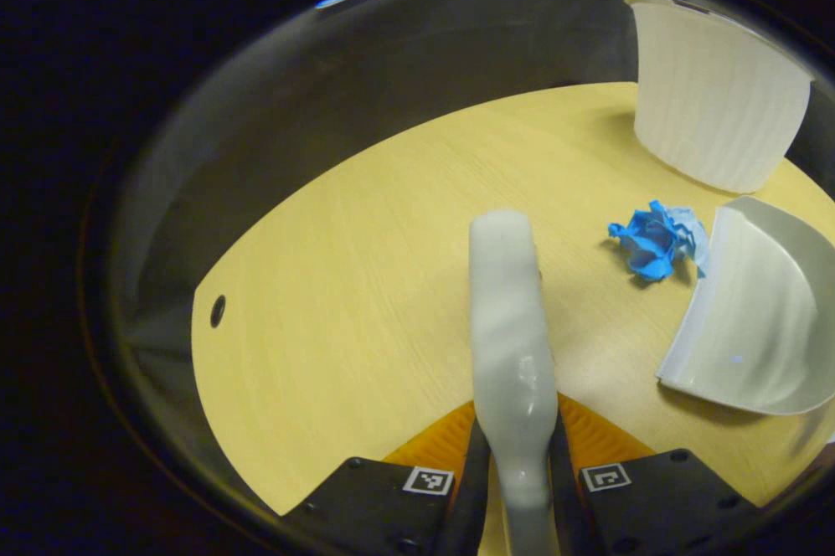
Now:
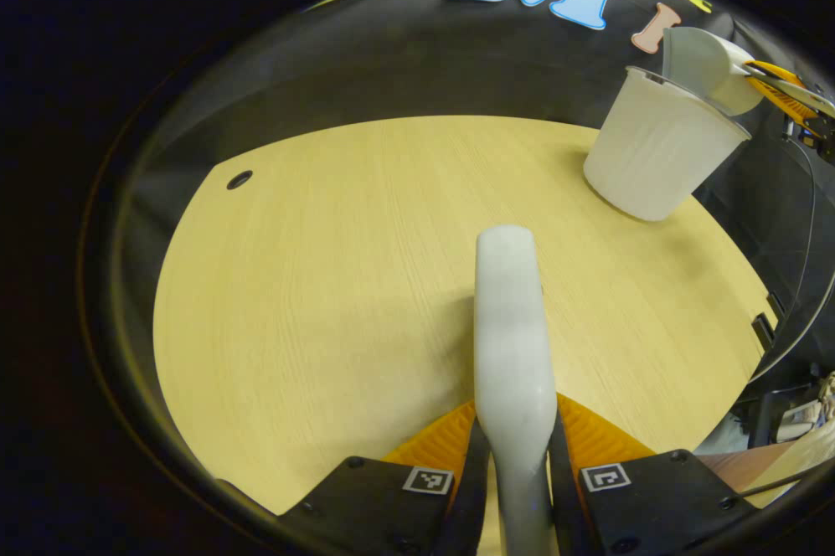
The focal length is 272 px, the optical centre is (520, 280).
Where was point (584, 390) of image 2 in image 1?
hidden
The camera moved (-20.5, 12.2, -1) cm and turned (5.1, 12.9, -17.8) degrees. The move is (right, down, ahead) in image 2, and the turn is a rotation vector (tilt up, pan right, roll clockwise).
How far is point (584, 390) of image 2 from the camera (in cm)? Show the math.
In image 1: hidden, so can't triangulate
Depth ≈ 23.8 cm
